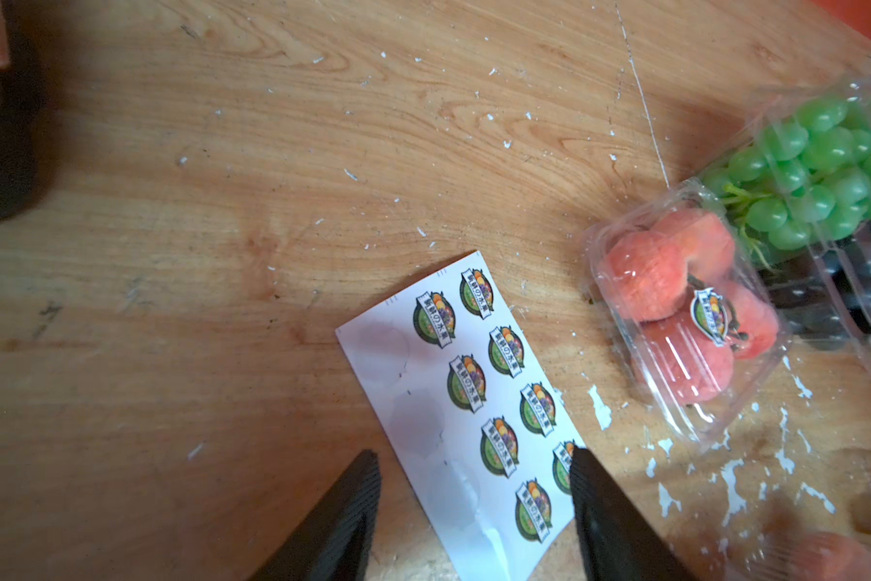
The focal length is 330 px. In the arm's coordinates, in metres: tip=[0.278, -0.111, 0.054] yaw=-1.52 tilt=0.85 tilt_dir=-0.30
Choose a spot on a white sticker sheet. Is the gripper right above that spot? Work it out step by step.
White sticker sheet: pixel (454, 404)
Where the gripper would land: (434, 446)
Gap right in the picture ≈ 0.009 m
Gap up in the picture ≈ 0.015 m
Picture right, in the arm's axes = (cos(yaw), sin(yaw)) = (cos(-1.52), sin(-1.52)) = (0.051, -0.999)
Picture up, in the arm's axes = (-sin(yaw), cos(yaw)) = (0.999, 0.051)
Move = gap right × picture right + gap up × picture up = 0.009 × (0.051, -0.999) + 0.015 × (0.999, 0.051) = (0.015, -0.008) m
New position = tip + move = (0.278, -0.111) + (0.015, -0.008) = (0.293, -0.119) m
Distance to move = √(0.015² + (-0.008)²) = 0.017 m
Lined up (within 0.02 m)? 0.017 < 0.02, so yes
